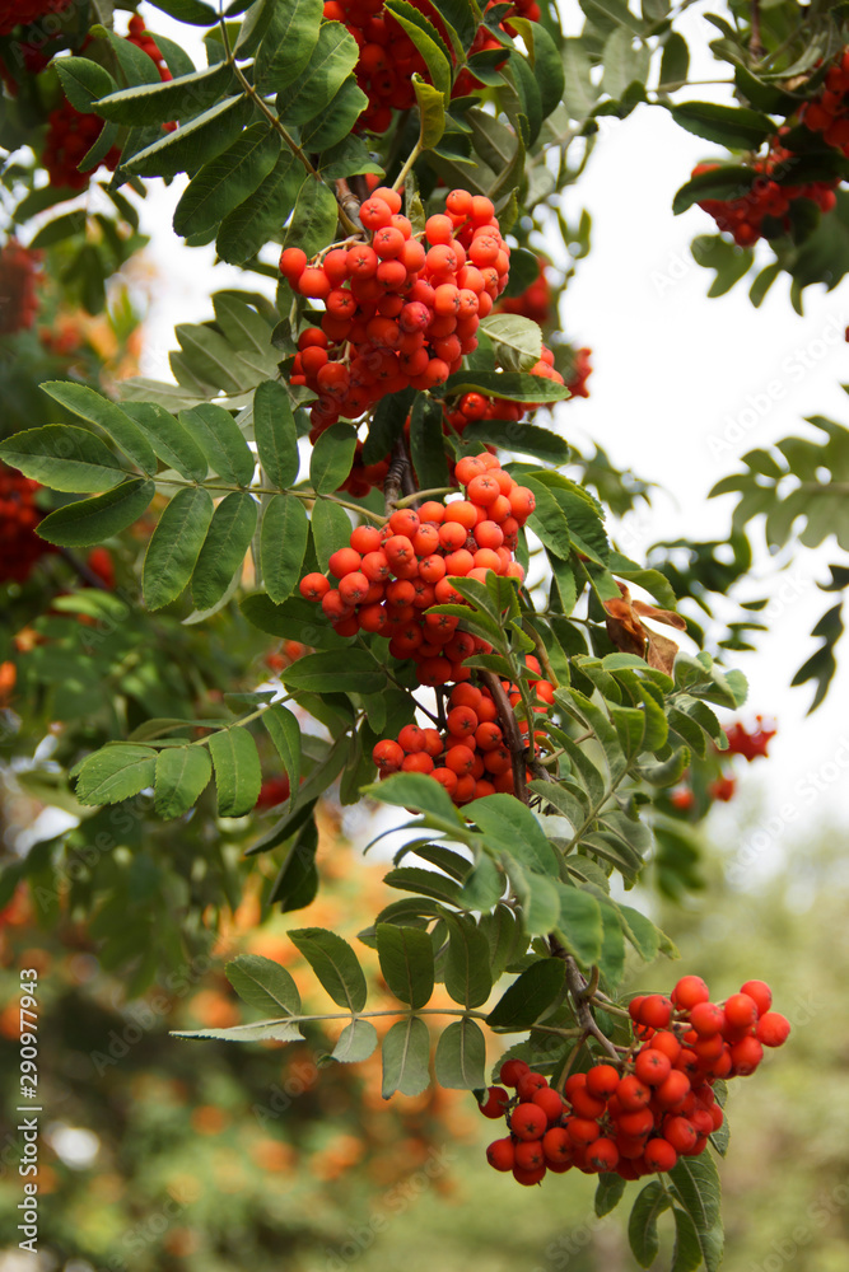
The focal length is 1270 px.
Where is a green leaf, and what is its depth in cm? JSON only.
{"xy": [167, 97], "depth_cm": 36.4}
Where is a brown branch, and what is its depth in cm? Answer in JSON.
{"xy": [509, 733], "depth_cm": 38.6}
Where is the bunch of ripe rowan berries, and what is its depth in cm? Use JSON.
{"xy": [637, 1088], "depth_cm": 34.5}
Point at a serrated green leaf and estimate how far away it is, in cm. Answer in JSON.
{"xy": [176, 546], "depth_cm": 40.8}
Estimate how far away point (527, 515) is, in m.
0.401
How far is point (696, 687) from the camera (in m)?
0.398
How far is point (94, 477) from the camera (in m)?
0.398
